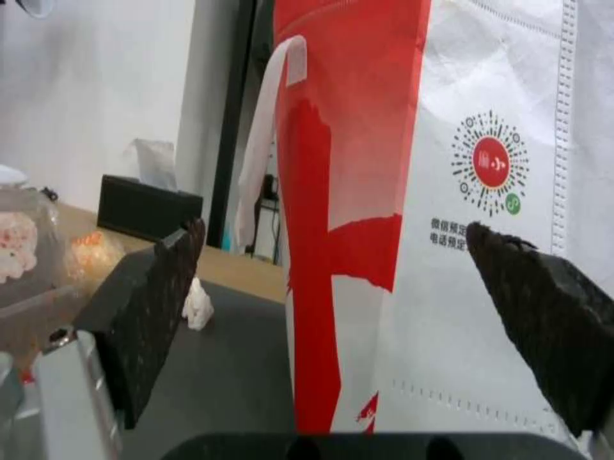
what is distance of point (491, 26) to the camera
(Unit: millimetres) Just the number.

184

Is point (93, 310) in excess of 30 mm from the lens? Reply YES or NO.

YES

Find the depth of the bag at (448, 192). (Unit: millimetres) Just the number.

171

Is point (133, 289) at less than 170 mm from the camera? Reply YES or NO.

YES

